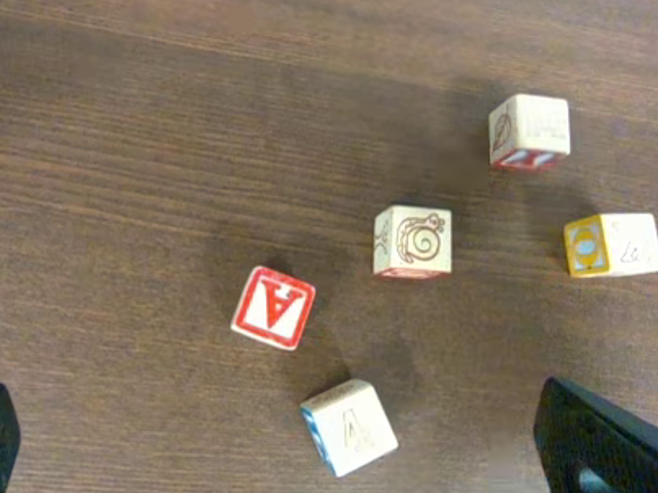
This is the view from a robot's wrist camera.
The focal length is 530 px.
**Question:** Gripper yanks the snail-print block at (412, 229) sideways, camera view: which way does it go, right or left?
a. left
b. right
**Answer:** a

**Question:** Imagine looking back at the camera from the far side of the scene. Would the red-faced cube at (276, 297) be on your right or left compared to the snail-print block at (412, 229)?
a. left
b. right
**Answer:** b

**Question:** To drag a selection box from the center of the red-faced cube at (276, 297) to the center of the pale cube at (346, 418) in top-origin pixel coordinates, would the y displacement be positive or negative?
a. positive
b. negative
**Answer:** a

